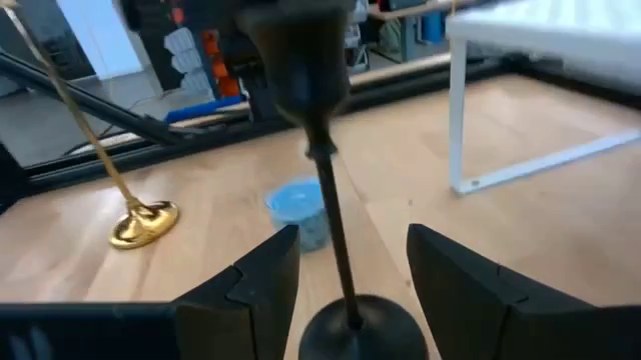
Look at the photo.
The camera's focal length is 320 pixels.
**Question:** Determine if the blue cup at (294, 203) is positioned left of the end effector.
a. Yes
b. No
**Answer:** a

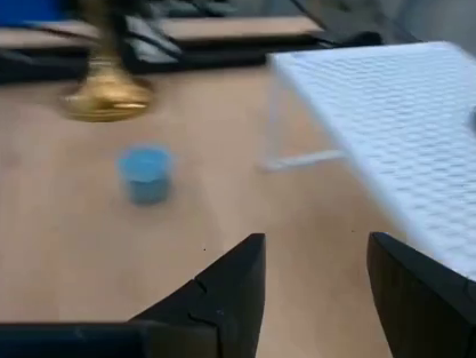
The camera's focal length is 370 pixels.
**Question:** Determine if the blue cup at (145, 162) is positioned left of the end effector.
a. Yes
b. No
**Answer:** a

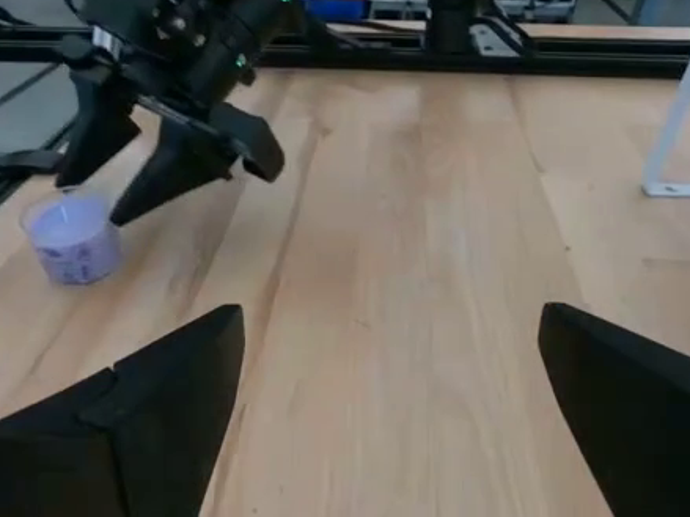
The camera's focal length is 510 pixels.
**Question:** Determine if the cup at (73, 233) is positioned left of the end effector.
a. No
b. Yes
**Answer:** b

